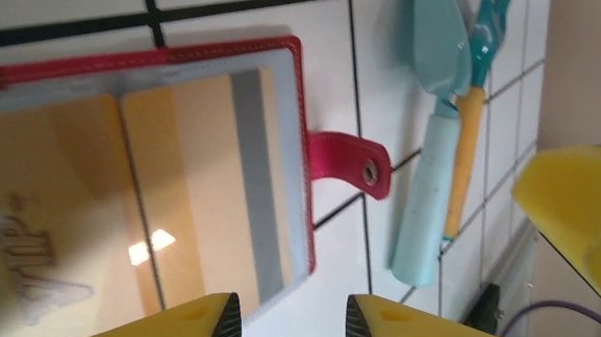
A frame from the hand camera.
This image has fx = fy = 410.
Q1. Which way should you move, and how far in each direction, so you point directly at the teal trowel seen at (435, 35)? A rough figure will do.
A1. Right 7 centimetres, then up 4 centimetres.

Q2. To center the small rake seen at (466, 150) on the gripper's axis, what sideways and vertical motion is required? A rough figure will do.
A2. Right 11 centimetres, then down 4 centimetres.

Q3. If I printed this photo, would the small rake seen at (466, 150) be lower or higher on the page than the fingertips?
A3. Higher.

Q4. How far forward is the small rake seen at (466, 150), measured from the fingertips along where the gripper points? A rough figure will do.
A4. 17 centimetres.

